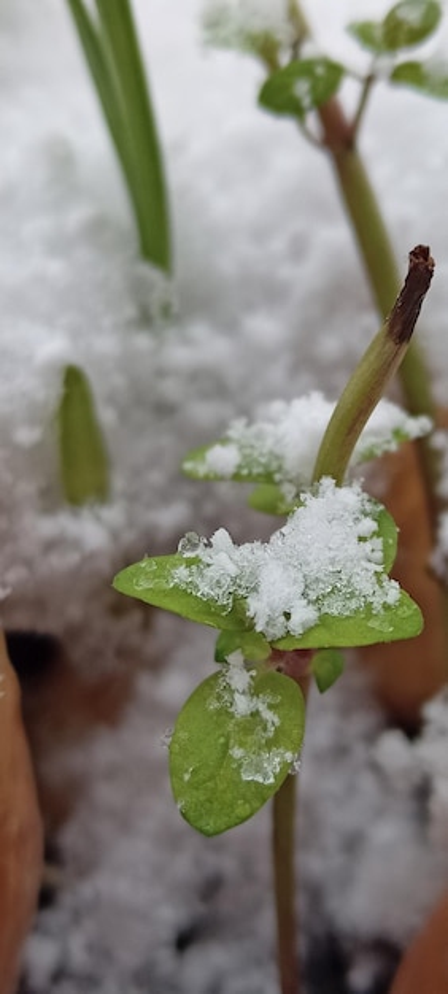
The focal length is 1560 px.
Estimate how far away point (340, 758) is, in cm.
15.1
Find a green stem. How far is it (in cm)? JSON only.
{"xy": [380, 275], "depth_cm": 14.4}
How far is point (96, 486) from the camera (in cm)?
14.2
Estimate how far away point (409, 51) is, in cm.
13.9
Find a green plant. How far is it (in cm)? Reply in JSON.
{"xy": [286, 602], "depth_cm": 10.2}
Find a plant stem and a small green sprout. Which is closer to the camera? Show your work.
Plant stem: at (374, 372), depth: about 10.2 cm
Small green sprout: at (81, 442), depth: about 13.8 cm
Compare the depths: 10.2 < 13.8
Closer to the camera: plant stem
